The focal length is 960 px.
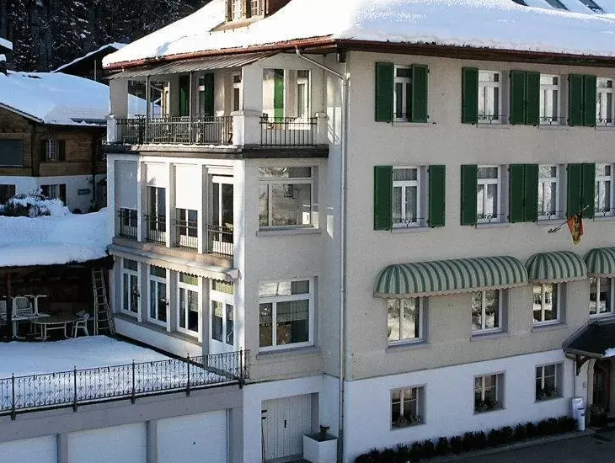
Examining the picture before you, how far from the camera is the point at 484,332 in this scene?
88.9ft

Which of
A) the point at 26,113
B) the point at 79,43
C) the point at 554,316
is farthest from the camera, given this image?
the point at 79,43

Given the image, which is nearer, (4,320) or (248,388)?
(248,388)

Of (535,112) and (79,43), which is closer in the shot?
(535,112)

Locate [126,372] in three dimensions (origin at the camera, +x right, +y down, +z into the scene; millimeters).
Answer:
(-4542, 3539, 24934)

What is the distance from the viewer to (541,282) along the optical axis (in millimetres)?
27730

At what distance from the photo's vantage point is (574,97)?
27.9 meters

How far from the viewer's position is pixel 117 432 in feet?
74.9

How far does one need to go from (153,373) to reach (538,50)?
1297 cm

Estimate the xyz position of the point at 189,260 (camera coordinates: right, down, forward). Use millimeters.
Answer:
(-3175, 764, 26329)

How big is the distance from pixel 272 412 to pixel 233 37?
1001cm

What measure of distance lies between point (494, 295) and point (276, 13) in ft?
32.9

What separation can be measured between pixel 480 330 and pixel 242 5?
1159 cm

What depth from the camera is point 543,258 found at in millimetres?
27233

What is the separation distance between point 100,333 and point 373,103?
1272 cm

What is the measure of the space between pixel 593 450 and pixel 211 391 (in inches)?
423

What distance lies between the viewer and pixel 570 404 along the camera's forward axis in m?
28.6

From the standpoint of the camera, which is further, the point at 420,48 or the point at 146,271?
the point at 146,271

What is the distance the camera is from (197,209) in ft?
86.8

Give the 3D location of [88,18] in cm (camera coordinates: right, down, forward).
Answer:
(-1574, -1537, 6948)

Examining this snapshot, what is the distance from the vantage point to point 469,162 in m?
26.1

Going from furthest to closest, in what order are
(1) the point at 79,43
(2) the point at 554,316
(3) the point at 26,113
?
(1) the point at 79,43 → (3) the point at 26,113 → (2) the point at 554,316

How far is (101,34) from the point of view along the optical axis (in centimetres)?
7082
